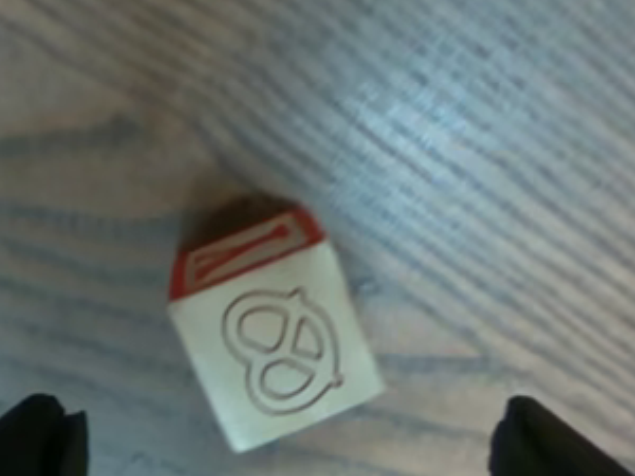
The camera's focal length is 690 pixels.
**Compared with the point at (443, 377), is the point at (204, 26) farther from the camera? Write 1 for yes and 0 for no.**
0

**In the actual world, the point at (390, 350) is how far from the point at (70, 341) in inches?**
2.7 in.

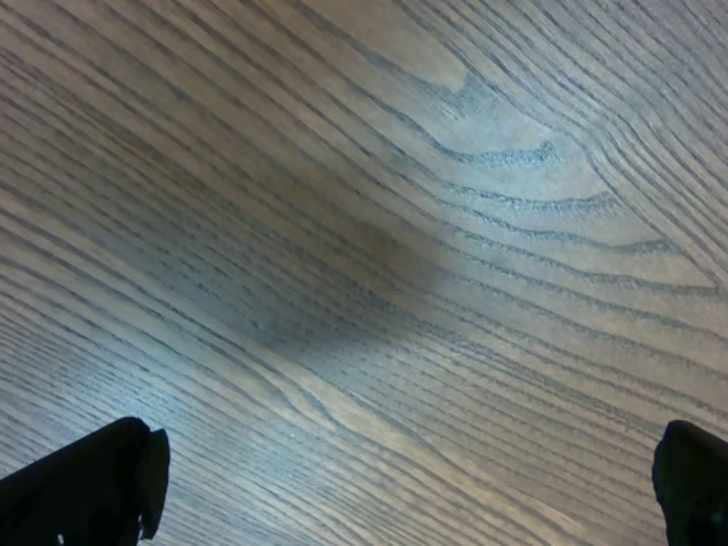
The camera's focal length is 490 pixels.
**Compared with the point at (678, 61), is the point at (213, 448) farther from the camera? Write 1 for yes and 0 for no.**
1

**In the actual world, the point at (464, 364) is how far from the point at (634, 211) in inches?**
3.4 in.

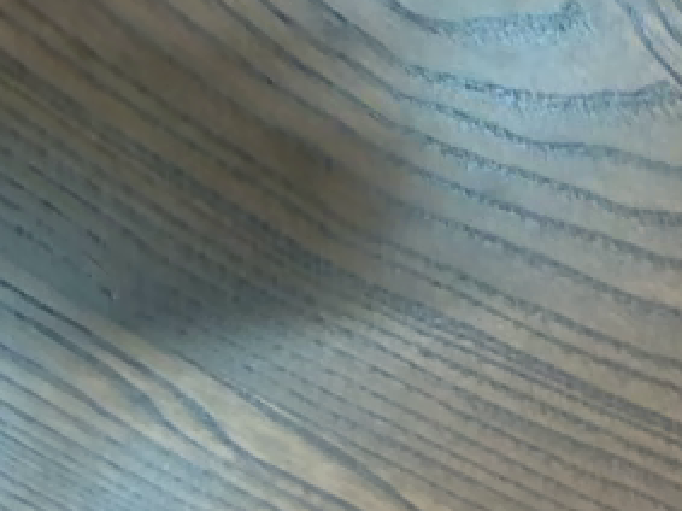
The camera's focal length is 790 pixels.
**In the actual world, the point at (569, 97) is how far from the point at (350, 261) in inches?**
2.5 in.

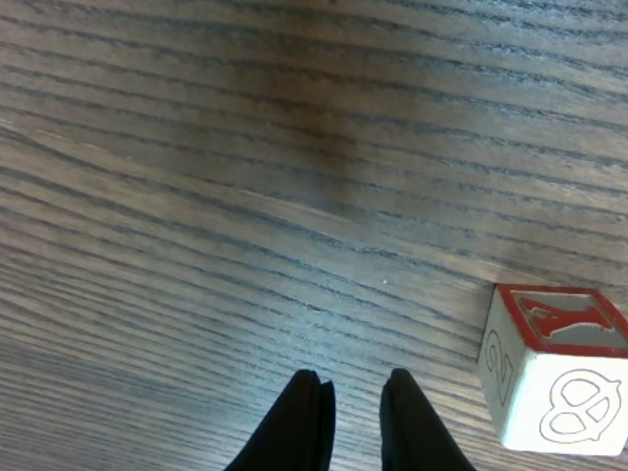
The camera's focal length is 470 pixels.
**In the actual world, the point at (96, 173) is how far from the point at (413, 122) in inches?**
3.3 in.

